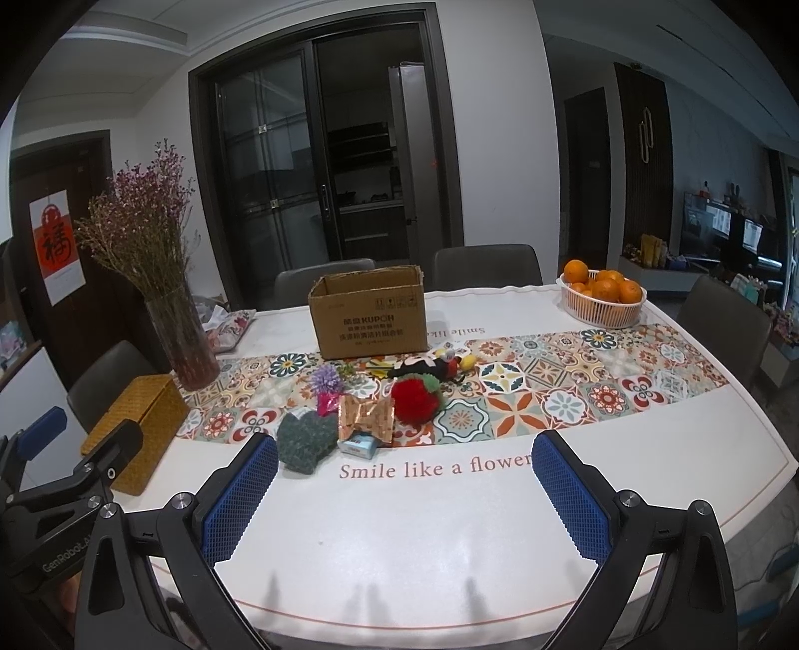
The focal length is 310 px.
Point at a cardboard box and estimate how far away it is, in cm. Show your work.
Position in the image: (362, 312)
Opposite edges: (312, 318), (424, 307)
Size in pixels = sqrt((424 - 312)^2 + (318 - 307)^2) = 113 px
Physical size ≈ 22.8 cm
Distance from the camera = focal length * physical size / size in pixels = 310 * 22.8 / 113 = 62.5 cm
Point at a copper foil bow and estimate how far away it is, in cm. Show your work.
Position in the image: (367, 416)
Opposite edges: (338, 417), (393, 421)
Size in pixels = sqrt((393 - 338)^2 + (421 - 417)^2) = 55 px
Physical size ≈ 8.2 cm
Distance from the camera = focal length * physical size / size in pixels = 310 * 8.2 / 55 = 46.2 cm
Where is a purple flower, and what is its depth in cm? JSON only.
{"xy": [325, 380], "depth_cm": 53.2}
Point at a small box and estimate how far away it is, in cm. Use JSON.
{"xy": [151, 400], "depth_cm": 44.0}
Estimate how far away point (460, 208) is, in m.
1.542
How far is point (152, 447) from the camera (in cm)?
41.1
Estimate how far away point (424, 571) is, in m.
0.276
